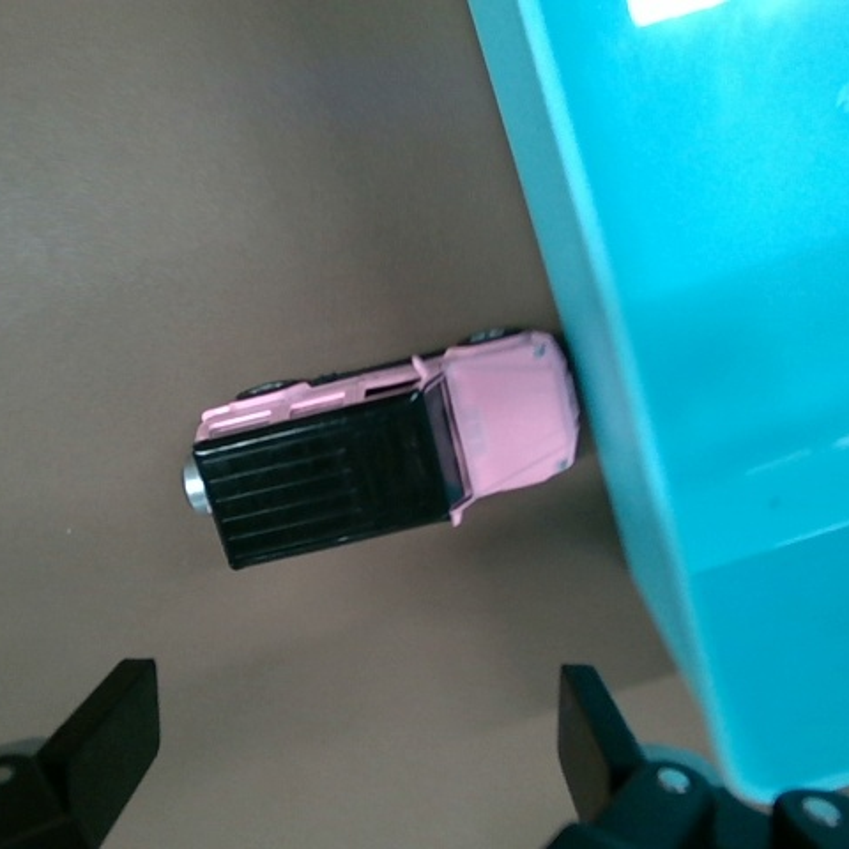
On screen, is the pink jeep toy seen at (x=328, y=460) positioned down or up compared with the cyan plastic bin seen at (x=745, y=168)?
Down.
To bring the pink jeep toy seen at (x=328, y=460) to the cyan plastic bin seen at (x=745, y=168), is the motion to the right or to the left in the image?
Right.
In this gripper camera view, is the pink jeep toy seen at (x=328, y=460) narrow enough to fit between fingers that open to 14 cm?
Yes.
